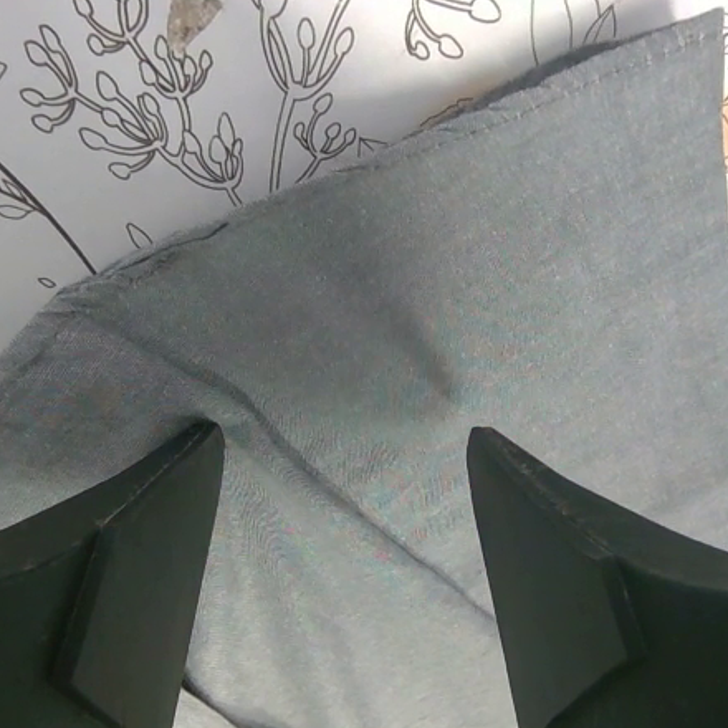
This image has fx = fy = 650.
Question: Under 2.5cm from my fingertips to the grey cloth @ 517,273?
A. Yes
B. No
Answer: B

